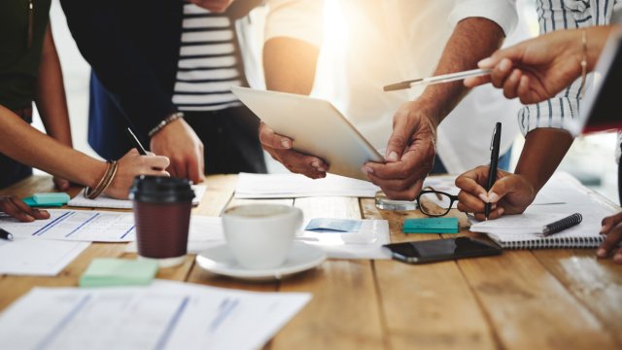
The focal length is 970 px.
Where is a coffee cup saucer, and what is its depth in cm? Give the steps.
Position in the image: (235, 270)
Edge pixels: (198, 264), (326, 258)
Span in the image = √((326 − 198)² + (264 − 258)²) = 128 px
Real span ≈ 14.0 cm
Distance from the camera = focal length × real span / span in the image = 970 × 14.0 / 128 = 106.1 cm
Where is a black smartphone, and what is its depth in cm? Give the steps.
Position in the image: (441, 250)
Edge pixels: (384, 246), (500, 248)
Span in the image = √((500 − 384)² + (248 − 246)²) = 116 px
Real span ≈ 13.7 cm
Distance from the camera = focal length × real span / span in the image = 970 × 13.7 / 116 = 114.6 cm
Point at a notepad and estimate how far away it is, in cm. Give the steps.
Position in the image: (123, 202)
Edge pixels: (67, 204), (204, 193)
Span in the image = √((204 − 67)² + (204 − 193)²) = 137 px
Real span ≈ 20.2 cm
Distance from the camera = focal length × real span / span in the image = 970 × 20.2 / 137 = 143.0 cm
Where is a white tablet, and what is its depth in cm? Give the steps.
Position in the image: (313, 129)
Edge pixels: (231, 87), (383, 160)
Span in the image = √((383 − 231)² + (160 − 87)²) = 169 px
Real span ≈ 23.2 cm
Distance from the camera = focal length × real span / span in the image = 970 × 23.2 / 169 = 133.2 cm
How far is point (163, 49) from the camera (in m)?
1.745
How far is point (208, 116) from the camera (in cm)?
181.2
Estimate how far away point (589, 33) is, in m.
1.142
